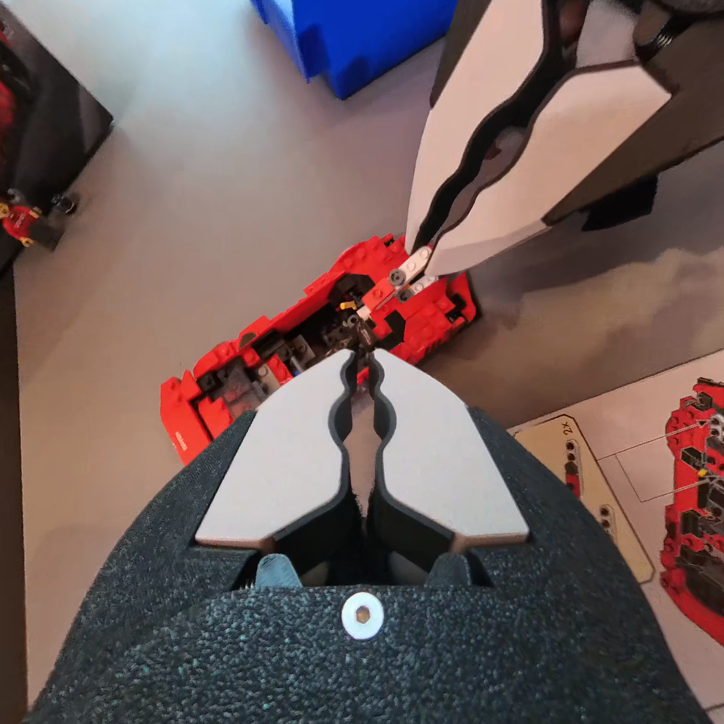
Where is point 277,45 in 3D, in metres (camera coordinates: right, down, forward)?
(-0.062, -0.230, 0.263)

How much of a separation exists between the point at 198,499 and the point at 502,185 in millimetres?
137

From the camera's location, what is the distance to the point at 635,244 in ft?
0.596

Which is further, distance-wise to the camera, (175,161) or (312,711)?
(175,161)

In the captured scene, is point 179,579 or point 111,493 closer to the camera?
point 179,579

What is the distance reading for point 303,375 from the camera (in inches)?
4.35

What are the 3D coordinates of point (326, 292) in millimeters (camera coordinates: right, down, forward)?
(-19, -36, 185)

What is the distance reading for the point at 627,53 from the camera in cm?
11.1

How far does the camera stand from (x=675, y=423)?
158 mm

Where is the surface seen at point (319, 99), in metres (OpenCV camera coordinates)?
(-0.029, -0.178, 0.244)

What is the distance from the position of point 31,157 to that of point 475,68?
0.958 ft

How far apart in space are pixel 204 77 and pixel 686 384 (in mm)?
368

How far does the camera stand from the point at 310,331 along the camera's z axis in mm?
197

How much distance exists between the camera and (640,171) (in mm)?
102

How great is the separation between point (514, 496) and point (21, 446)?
0.975ft

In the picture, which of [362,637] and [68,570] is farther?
[68,570]

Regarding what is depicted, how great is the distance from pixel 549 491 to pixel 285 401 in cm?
7.0

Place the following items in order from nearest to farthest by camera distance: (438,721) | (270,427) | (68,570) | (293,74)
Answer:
(438,721), (270,427), (68,570), (293,74)

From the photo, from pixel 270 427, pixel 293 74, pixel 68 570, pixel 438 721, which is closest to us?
pixel 438 721

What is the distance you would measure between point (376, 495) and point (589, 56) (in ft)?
0.517

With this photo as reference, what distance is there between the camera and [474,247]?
14.1 cm

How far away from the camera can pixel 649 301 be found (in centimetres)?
17.4

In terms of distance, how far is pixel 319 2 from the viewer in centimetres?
18.2
